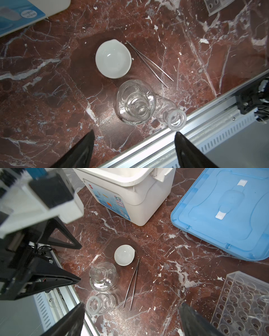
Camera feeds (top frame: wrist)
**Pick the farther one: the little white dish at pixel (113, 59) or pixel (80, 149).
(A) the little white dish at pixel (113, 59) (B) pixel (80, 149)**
(A)

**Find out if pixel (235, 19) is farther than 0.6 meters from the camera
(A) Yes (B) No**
(B)

